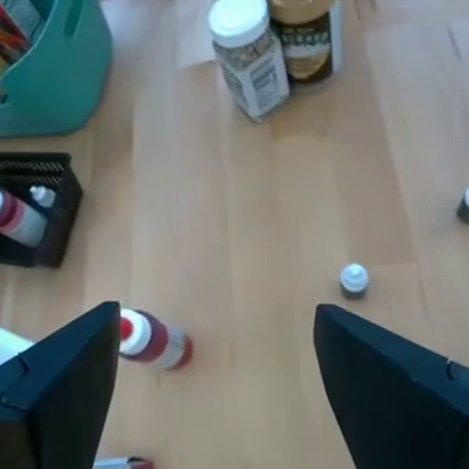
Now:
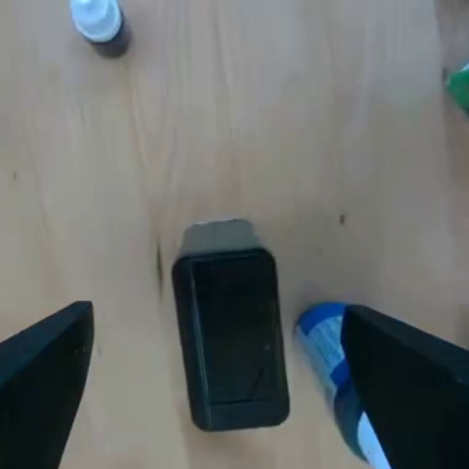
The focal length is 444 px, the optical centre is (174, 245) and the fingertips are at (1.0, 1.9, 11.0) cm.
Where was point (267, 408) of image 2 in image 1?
out of view
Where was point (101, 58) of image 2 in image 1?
[346, 299]
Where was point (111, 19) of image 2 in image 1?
[364, 282]
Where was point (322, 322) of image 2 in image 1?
out of view
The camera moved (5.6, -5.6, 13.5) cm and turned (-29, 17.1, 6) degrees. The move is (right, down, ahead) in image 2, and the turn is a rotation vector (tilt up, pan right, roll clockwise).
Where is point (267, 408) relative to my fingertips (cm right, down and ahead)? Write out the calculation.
Match in image 1: out of view, so can't triangulate
Estimated depth: about 13.6 cm
Right of the camera = (x - centre x) * depth / focal length = (267 - 174) * 13.6 / 444 = 2.8 cm
Down from the camera = (y - centre y) * depth / focal length = (408 - 245) * 13.6 / 444 = 5.0 cm
Offset = (right, down, depth) - fingertips = (2.8, 5.0, 13.6) - (1.0, 1.9, 11.0) = (1.8, 3.1, 2.6) cm
Between the fingers? no
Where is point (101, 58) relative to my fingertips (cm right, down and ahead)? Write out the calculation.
Match in image 1: (346, 299)
Lens distortion: small
Without the rotation = (346, 299) rotated by (29, -17.1, -6) degrees = (203, 56)
Shift in x = 203 - 101 = 102 px
Pixels from centre = 203 - 174 = 29 px
Depth = (focal length * move right - pixels from centre * move ahead) / shift = (444 * 5.6 - 29 * 13.5) / 102 = (2486.4 - 391.5) / 102 = 2094.9 / 102 = 20.5 cm
Right of the camera = (x - centre x) * depth / focal length = (101 - 174) * 20.5 / 444 = -3.4 cm
Down from the camera = (y - centre y) * depth / focal length = (58 - 245) * 20.5 / 444 = -8.6 cm
Offset = (right, down, depth) - fingertips = (-3.4, -8.6, 20.5) - (1.0, 1.9, 11.0) = (-4.4, -10.5, 9.5) cm
Between the fingers? no
